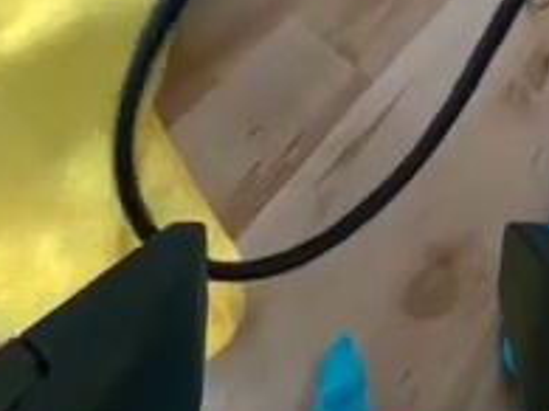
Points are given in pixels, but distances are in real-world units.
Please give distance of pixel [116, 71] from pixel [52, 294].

Around 3.0 inches, point to point.

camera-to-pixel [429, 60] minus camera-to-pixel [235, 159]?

By about 2.1 inches.

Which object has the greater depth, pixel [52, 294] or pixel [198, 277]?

pixel [52, 294]

